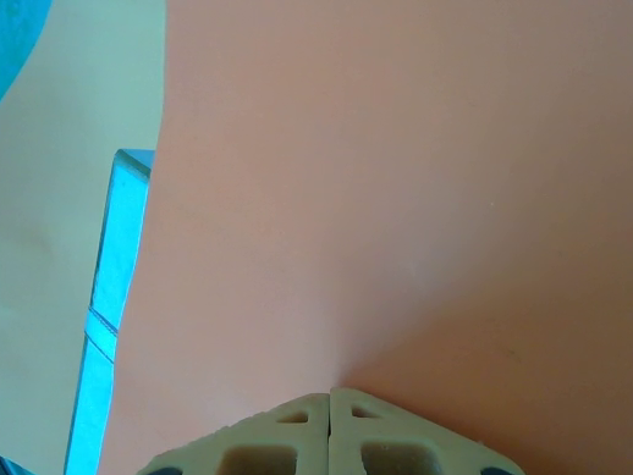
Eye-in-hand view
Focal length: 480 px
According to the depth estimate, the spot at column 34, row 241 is 350 mm from the camera.
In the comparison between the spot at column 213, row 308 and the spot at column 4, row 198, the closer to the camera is the spot at column 213, row 308.
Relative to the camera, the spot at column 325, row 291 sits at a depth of 97 mm.
